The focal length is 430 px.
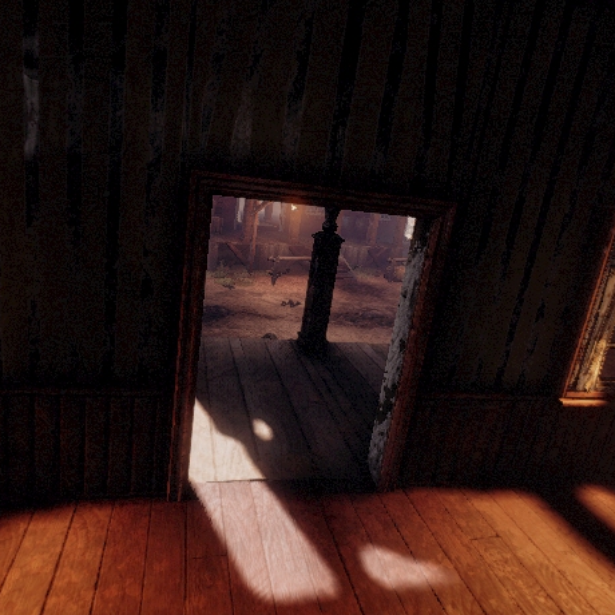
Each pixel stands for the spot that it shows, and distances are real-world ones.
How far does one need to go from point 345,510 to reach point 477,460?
4.16 feet

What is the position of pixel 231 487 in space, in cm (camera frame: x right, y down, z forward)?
(-60, 137, 334)

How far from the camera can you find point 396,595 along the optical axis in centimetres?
274

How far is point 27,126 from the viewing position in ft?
7.21

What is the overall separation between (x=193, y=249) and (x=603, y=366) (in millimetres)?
11159

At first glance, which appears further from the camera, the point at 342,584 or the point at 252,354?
the point at 252,354

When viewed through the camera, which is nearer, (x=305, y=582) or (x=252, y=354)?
(x=305, y=582)

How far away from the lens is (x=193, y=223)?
2.53 metres

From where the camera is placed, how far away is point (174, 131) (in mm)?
2413

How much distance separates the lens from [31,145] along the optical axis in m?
2.23

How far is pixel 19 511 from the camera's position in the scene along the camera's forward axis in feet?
9.10

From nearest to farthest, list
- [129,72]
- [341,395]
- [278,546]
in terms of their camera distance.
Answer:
[129,72] → [278,546] → [341,395]

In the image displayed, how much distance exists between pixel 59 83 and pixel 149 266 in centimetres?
113

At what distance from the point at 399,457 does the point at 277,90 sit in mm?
2838

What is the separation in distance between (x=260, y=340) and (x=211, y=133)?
4067 mm

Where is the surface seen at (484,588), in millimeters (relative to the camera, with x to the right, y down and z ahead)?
(1095, 1755, 2912)

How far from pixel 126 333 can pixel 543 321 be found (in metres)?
3.18

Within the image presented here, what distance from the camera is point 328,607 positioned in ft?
8.47

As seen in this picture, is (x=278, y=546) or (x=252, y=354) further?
(x=252, y=354)

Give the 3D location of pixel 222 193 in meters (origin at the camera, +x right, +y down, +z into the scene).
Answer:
(-0.52, -0.70, 2.53)

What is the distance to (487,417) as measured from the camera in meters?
3.71

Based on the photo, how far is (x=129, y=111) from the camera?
7.59 feet

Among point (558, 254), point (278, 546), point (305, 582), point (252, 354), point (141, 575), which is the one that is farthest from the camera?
point (252, 354)
